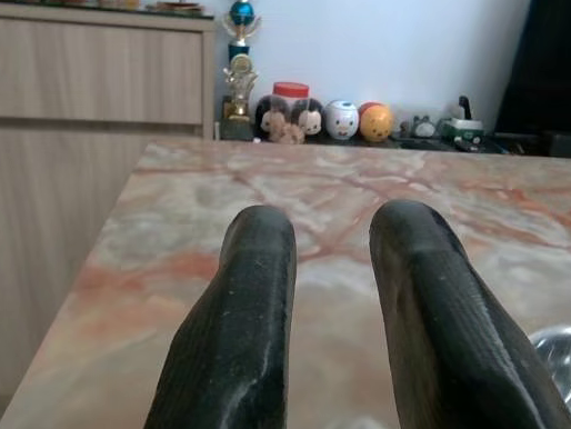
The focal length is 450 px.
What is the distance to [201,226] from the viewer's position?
17.39 inches

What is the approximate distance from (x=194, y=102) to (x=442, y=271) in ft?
2.490

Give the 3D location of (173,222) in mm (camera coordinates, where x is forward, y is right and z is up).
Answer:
(443, -108, -8)

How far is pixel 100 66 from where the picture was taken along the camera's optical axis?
0.737 meters

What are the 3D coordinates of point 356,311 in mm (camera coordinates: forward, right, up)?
(332, 52, -72)

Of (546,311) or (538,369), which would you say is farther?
(546,311)

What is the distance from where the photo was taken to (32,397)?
247 millimetres

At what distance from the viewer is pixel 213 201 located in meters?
0.496

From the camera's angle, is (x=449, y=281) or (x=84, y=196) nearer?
(x=449, y=281)

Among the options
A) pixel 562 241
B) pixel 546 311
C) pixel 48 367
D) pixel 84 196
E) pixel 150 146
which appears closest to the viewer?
pixel 48 367

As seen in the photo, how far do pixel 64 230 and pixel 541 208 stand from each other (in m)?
0.809

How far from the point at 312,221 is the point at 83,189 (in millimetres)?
547

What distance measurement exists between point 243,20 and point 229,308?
4.272ft

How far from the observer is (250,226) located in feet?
0.309

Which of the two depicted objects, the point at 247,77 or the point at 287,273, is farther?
the point at 247,77

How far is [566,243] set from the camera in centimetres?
46.5

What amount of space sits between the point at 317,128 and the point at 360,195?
81.1 cm

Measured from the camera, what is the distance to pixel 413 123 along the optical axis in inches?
56.77

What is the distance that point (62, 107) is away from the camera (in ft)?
2.498

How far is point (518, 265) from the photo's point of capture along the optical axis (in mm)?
414

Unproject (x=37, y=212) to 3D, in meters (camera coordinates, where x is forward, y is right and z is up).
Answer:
(0.850, -0.461, 0.003)

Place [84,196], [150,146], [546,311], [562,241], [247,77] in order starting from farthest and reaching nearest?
[247,77] → [84,196] → [150,146] → [562,241] → [546,311]

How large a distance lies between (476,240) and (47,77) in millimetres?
691
